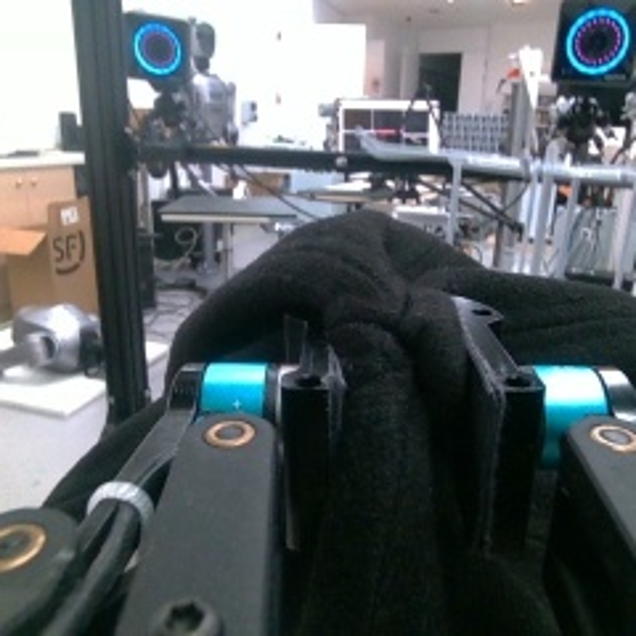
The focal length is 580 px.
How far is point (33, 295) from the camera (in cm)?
277.8
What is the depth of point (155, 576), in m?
0.05
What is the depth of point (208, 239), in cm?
370.6
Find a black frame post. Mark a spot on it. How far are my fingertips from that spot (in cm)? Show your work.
Where the fingertips would meet: at (386, 350), depth ~ 11.2 cm
Black frame post: at (109, 200), depth ~ 130.7 cm
Forward = object depth - fingertip depth = 130.7 - 11.2 = 119.5 cm
Right of the fingertips ~ -51.5 cm
Down from the fingertips ~ -27.2 cm
Straight-line distance = sqrt(forward**2 + right**2 + down**2) = sqrt(119.5**2 + (-51.5)**2 + (-27.2)**2) = 132.9 cm
